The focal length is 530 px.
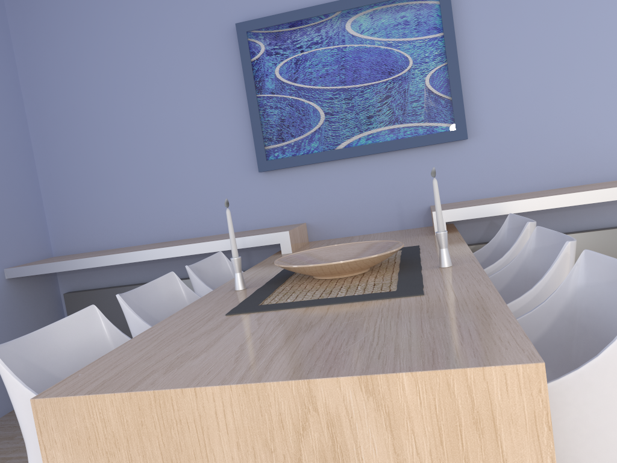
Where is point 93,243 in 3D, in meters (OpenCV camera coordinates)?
(-1.47, 0.08, 3.66)

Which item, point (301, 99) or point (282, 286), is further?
point (301, 99)

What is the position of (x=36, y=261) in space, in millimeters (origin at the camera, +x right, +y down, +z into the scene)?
(-1807, 198, 3550)

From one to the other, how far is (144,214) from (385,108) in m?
1.72

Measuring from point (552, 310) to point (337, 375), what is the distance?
77 centimetres

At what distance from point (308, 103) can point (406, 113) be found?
58 cm

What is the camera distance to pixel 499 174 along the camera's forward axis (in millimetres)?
3088

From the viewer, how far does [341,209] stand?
3294 millimetres

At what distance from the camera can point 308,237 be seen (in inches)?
132

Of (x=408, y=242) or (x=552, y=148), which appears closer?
(x=408, y=242)

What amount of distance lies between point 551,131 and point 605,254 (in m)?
0.74

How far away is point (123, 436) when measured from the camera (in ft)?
3.51

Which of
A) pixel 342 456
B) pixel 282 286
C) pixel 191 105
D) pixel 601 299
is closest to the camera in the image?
pixel 342 456

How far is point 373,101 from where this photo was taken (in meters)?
3.11

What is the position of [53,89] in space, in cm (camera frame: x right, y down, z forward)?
(-171, -95, 359)

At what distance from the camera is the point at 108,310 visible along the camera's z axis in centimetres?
361

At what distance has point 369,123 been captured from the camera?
10.3ft

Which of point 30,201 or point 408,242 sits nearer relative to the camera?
point 408,242

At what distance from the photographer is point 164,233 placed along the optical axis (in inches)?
140

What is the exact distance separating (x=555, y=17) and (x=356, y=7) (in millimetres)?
1097

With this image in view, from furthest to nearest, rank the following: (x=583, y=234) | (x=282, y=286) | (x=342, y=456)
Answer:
(x=583, y=234), (x=282, y=286), (x=342, y=456)

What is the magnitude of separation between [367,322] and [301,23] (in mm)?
2349

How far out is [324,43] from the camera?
3131 millimetres
